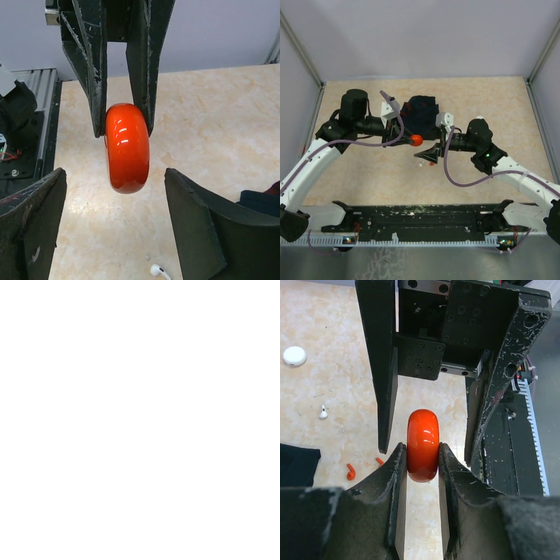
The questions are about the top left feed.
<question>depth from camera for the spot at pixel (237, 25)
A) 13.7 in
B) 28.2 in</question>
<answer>B) 28.2 in</answer>
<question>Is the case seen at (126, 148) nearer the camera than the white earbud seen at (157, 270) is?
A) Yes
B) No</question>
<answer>A) Yes</answer>
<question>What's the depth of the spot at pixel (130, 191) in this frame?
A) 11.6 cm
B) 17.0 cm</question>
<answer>A) 11.6 cm</answer>
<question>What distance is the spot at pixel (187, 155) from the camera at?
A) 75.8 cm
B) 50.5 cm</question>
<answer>B) 50.5 cm</answer>
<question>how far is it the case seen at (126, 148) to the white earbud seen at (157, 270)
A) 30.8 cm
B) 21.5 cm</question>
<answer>A) 30.8 cm</answer>
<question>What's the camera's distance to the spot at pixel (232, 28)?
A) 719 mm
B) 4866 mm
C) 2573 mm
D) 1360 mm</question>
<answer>A) 719 mm</answer>
